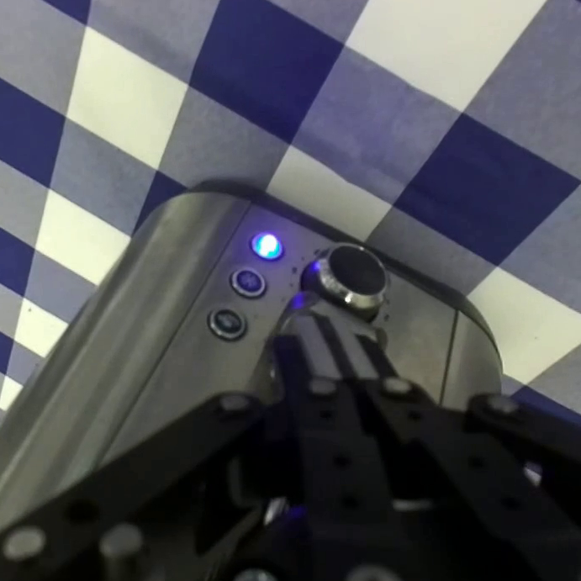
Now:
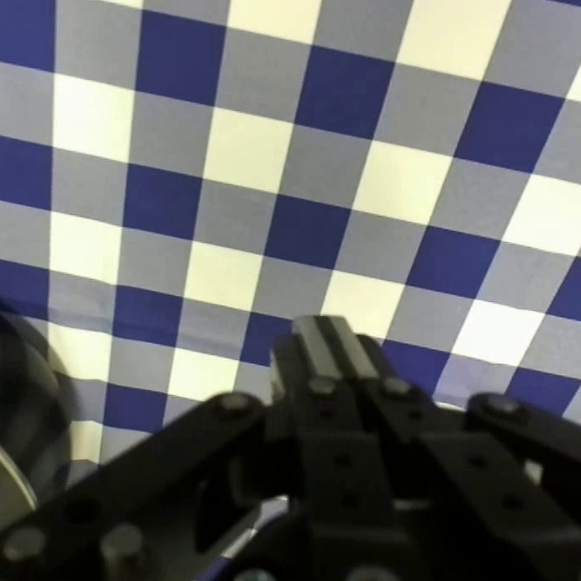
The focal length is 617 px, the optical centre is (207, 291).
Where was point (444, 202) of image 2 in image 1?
out of view
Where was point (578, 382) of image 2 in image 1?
[571, 184]
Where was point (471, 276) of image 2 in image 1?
out of view
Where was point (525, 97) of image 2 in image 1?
out of view
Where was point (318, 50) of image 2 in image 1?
out of view
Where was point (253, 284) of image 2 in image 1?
out of view
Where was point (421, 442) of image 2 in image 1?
on the gripper
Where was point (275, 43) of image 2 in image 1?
out of view
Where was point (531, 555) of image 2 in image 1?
on the gripper
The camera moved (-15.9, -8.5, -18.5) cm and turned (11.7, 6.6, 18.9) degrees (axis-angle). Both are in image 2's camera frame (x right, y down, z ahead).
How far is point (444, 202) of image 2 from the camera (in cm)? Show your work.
Same point in image 1: out of view, so can't triangulate
Depth by eye ≈ 35.3 cm
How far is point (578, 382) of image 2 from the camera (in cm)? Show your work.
Same point in image 1: (571, 184)
Lens distortion: small
Without the rotation = (571, 184) rotated by (-11.7, -6.6, -18.9) degrees = (444, 220)
Disparity in y = 220 - 382 = -162 px
Pixels from centre = 220 - 291 = -71 px
Depth = (focal length · move down - pixels from centre · move ahead) / disparity = (617 · (-8.5) - (-71) · (-18.5)) / (-162) = (-5244.5 - 1313.5) / (-162) = -6558 / (-162) = 40.5 cm
